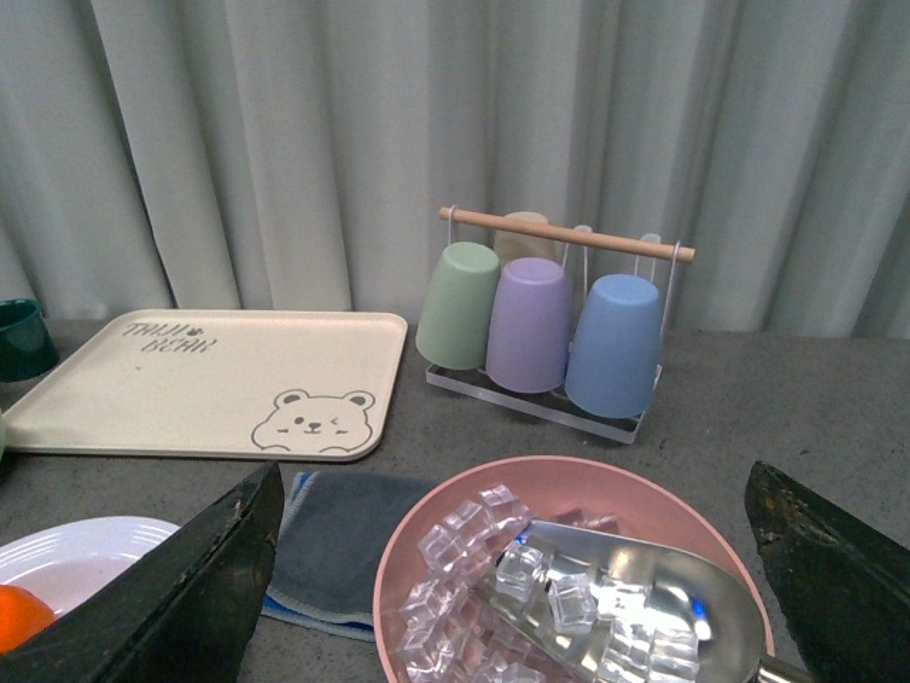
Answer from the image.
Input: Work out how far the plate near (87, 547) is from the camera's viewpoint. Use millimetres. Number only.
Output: 401
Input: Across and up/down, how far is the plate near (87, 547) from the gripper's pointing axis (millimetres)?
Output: left: 272, down: 254
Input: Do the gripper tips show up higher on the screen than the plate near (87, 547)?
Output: yes
